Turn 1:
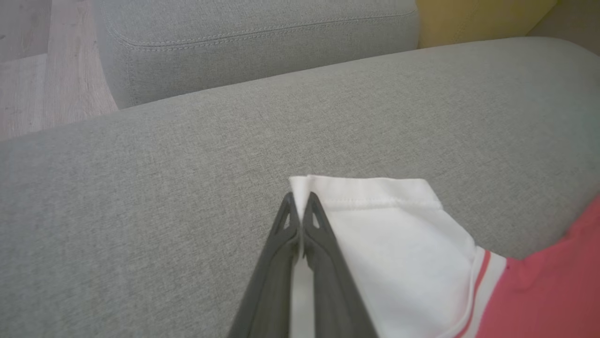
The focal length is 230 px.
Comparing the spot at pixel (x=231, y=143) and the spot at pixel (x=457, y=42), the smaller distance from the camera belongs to the spot at pixel (x=231, y=143).
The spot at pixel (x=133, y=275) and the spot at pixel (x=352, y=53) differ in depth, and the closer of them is the spot at pixel (x=133, y=275).
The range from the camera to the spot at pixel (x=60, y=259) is 119 mm.
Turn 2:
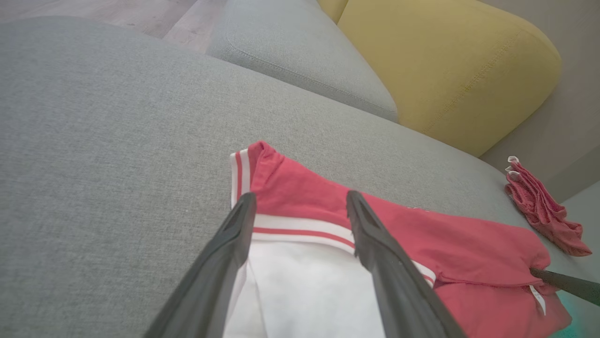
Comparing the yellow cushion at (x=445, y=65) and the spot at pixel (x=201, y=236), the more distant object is the yellow cushion at (x=445, y=65).
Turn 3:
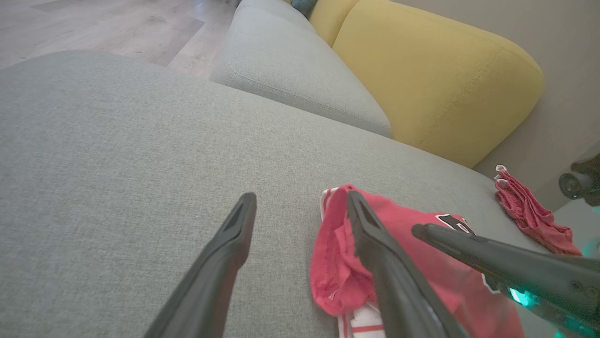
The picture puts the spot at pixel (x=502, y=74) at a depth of 569 mm.
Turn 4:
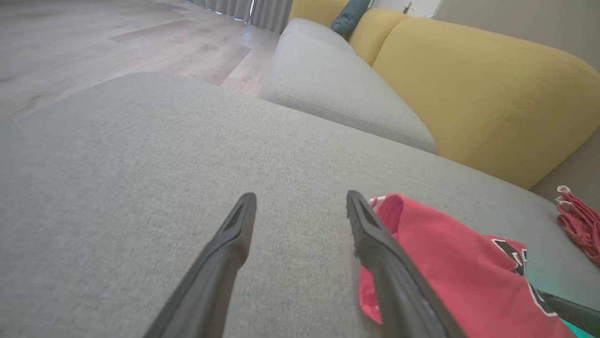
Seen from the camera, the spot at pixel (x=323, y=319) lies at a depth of 163 mm.
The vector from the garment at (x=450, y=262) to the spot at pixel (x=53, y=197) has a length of 316 mm.
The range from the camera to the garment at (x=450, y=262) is 184 mm.
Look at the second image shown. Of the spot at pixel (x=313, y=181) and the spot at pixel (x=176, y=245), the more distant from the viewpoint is the spot at pixel (x=313, y=181).
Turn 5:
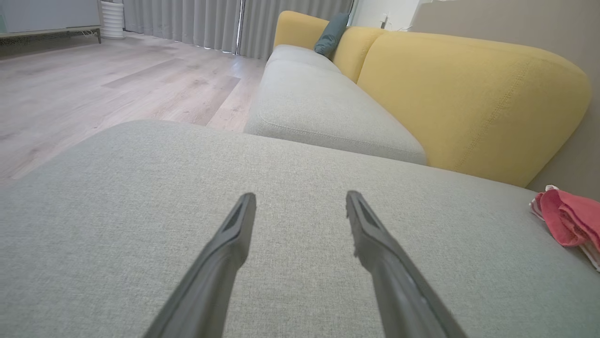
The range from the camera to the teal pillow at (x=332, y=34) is 2198 mm.
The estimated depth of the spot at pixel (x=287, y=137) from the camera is 616 mm.
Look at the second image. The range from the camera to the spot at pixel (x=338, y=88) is 595 mm.
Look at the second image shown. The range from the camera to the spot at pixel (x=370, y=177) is 273 mm.
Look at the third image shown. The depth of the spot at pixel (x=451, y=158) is 745 mm.
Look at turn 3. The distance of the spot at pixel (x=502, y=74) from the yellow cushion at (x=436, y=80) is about 158 mm.
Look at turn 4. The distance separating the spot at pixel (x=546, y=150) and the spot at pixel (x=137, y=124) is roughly 942 mm.
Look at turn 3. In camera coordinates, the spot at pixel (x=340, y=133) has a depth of 412 mm.
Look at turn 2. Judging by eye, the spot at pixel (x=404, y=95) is 754 mm from the camera.
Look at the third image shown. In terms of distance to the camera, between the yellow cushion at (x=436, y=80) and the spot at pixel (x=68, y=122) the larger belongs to the yellow cushion at (x=436, y=80).
